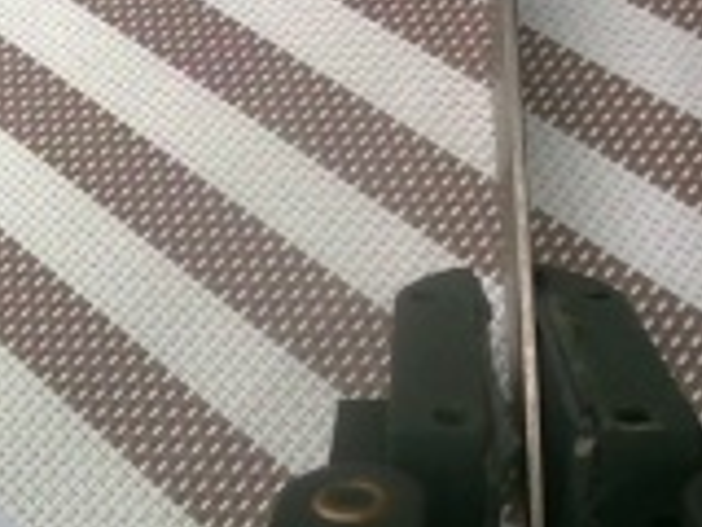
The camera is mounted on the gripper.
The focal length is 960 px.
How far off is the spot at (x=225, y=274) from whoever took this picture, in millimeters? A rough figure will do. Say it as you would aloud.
one hundred twenty-seven millimetres
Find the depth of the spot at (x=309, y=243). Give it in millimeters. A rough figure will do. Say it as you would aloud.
one hundred twenty-seven millimetres
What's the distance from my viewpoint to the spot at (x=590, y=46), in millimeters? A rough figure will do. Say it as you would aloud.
one hundred thirty-one millimetres
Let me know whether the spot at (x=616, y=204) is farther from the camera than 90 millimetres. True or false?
true
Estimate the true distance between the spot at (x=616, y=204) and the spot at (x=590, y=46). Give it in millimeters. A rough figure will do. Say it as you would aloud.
twenty-five millimetres
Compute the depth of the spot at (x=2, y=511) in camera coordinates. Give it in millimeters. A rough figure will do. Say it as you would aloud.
one hundred twenty millimetres
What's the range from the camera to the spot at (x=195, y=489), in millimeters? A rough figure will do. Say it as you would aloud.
one hundred sixteen millimetres
